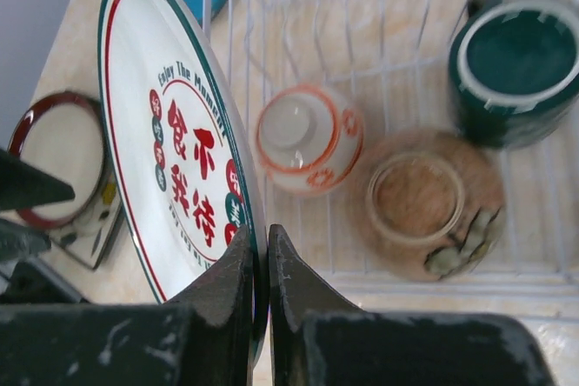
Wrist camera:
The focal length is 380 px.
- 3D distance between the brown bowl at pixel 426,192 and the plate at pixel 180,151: 17 cm
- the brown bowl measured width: 11 cm
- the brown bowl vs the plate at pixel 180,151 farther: the brown bowl
